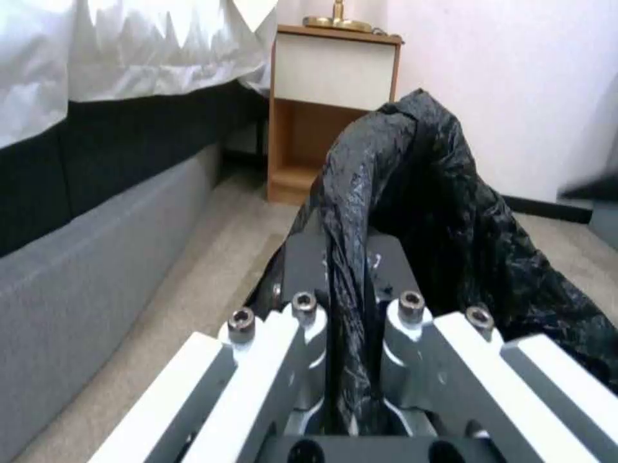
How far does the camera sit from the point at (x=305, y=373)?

8.9 centimeters

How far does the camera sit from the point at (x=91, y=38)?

37.2 centimeters

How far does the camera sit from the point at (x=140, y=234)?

58.3 centimeters

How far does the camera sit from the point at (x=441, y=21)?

116.0 centimeters

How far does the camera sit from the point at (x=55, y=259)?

40.6 centimeters

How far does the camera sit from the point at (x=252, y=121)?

117.3 centimeters

